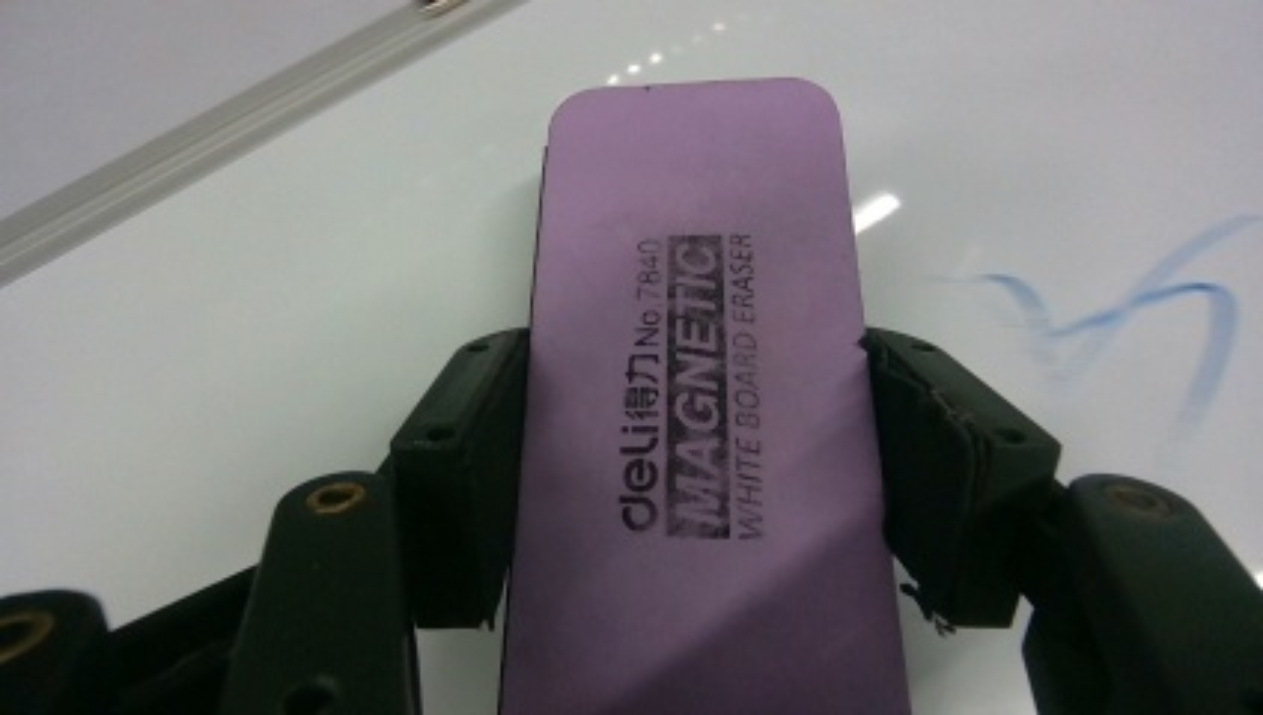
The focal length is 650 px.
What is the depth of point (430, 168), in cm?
14.8
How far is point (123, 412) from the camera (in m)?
0.133
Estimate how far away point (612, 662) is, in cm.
7.5
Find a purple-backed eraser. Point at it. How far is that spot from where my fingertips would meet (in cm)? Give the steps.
Where the fingertips would meet: at (686, 400), depth ≈ 11.4 cm
Purple-backed eraser: at (704, 588), depth ≈ 7.7 cm
Ahead = object depth - fingertip depth = 7.7 - 11.4 = -3.7 cm
Right of the fingertips ≈ -0.1 cm
Down from the fingertips ≈ 2.0 cm
Total distance = √(ahead² + right² + down²) = √((-3.7)² + (-0.1)² + 2.0²) = 4.2 cm
